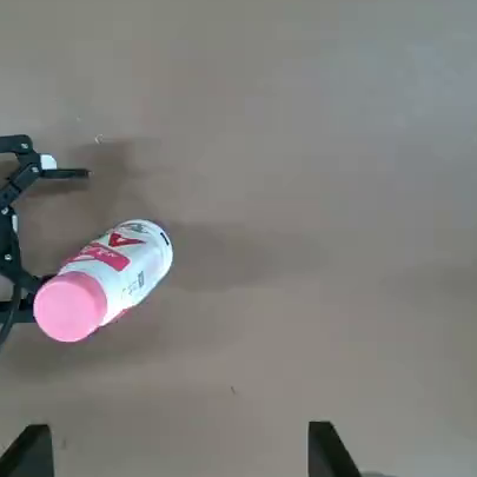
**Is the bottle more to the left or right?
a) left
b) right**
a

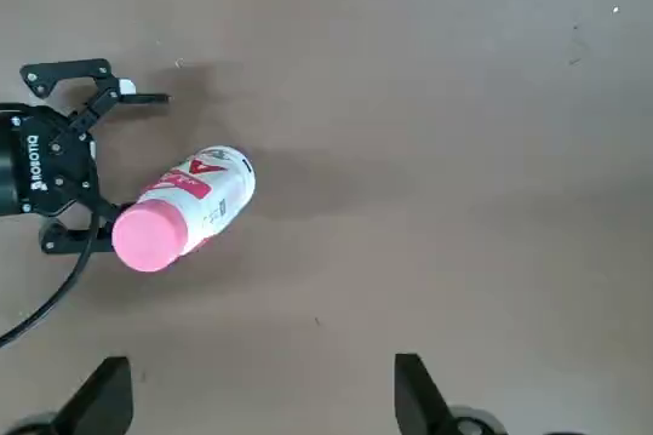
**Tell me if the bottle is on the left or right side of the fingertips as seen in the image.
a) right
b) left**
b

